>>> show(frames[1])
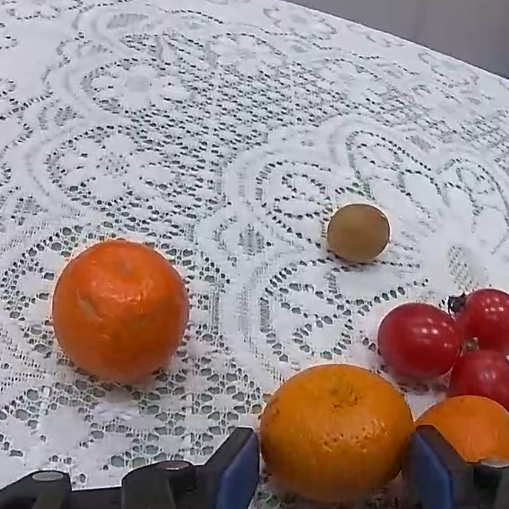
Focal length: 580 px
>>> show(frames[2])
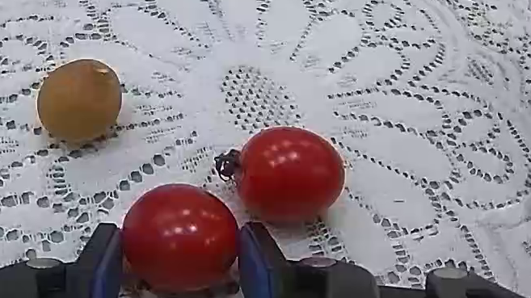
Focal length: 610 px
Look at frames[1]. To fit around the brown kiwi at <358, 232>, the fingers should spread 2.8 centimeters.
